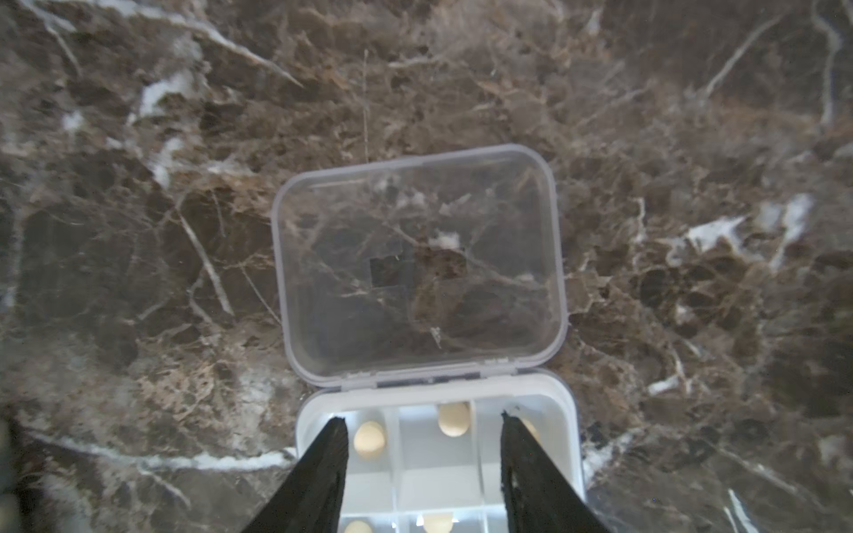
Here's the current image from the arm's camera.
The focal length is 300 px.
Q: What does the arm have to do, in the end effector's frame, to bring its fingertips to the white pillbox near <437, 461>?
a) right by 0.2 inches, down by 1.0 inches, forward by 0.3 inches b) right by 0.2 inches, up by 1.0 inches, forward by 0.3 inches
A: a)
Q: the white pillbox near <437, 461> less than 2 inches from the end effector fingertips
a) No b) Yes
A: b)
